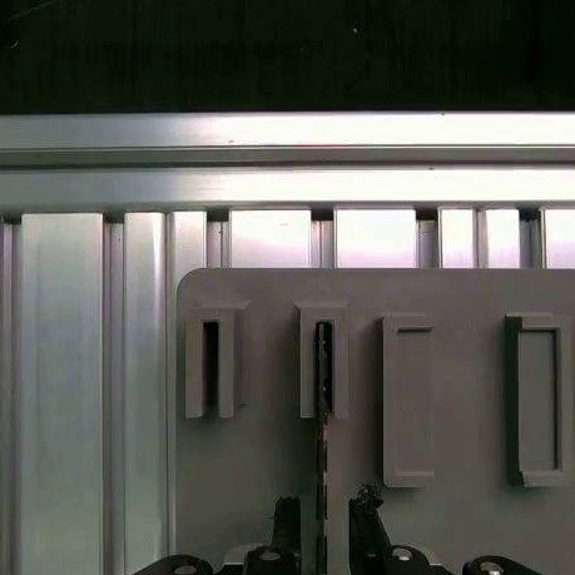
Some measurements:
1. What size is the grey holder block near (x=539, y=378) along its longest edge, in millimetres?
59
